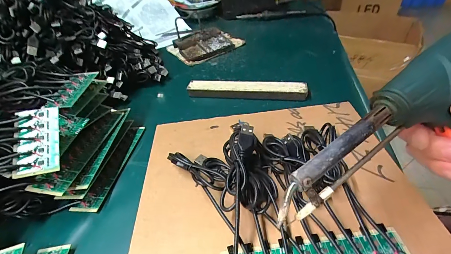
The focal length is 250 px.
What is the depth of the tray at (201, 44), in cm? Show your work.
Edge pixels: (166, 49), (245, 41)
Real size: about 18.3 cm
Size in the image = sqrt((245 - 166)^2 + (49 - 41)^2) = 79 px
Distance = focal length * real size / size in the image = 250 * 18.3 / 79 = 57.9 cm
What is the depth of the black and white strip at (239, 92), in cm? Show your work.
Edge pixels: (186, 87), (308, 91)
Real size: about 20.6 cm
Size in the image = sqrt((308 - 186)^2 + (91 - 87)^2) = 122 px
Distance = focal length * real size / size in the image = 250 * 20.6 / 122 = 42.2 cm
